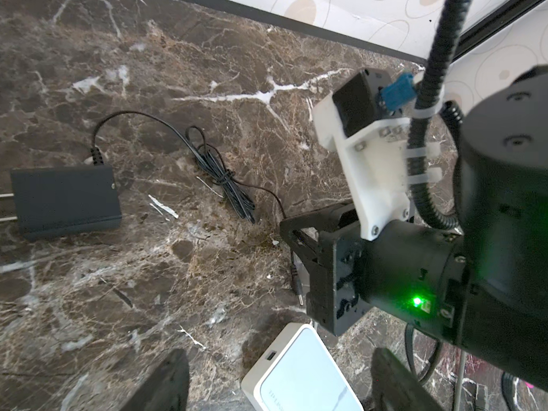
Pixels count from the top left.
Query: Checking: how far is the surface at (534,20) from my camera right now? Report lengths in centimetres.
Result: Roughly 51.3 cm from the viewpoint.
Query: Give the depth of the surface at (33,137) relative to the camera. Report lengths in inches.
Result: About 7.0 in.
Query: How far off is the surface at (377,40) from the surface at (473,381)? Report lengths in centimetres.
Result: Best guess: 55.4 cm.
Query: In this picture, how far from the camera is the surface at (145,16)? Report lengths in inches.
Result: Estimated at 9.6 in.
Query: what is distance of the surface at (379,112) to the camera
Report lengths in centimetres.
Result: Its depth is about 15.0 cm.
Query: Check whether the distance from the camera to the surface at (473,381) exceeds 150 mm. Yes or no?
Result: yes
